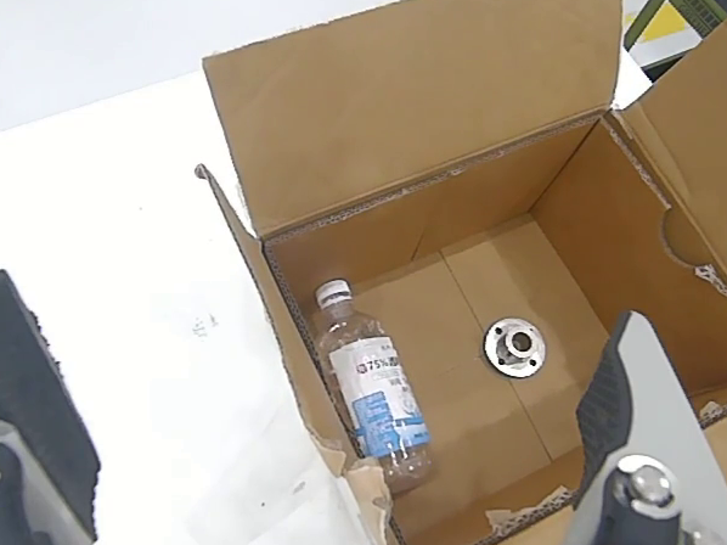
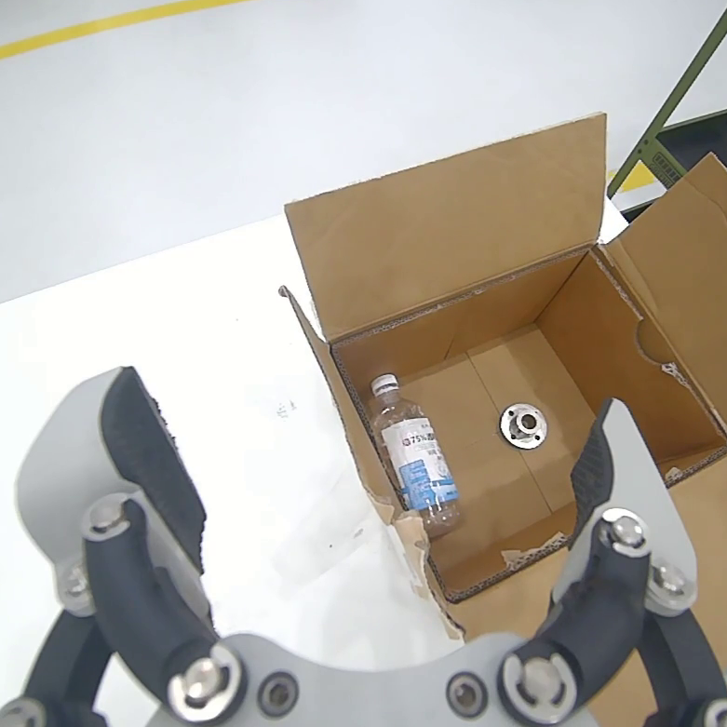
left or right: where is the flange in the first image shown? right
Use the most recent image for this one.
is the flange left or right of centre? right
